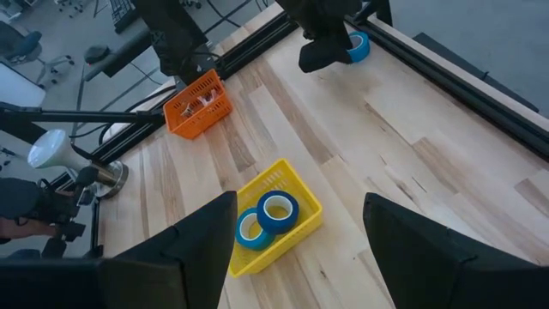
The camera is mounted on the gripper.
The spot at x=474, y=25 has a depth from the camera of 57.9 inches.
From the viewpoint of this photo, the spot at x=131, y=182 is 26.2 inches away.
Along the optical axis, the spot at x=177, y=209 is offset behind the spot at x=210, y=258 by 18.8 inches.
Of the pair the spot at x=80, y=109 and the spot at x=268, y=144, the one farther out is the spot at x=80, y=109.
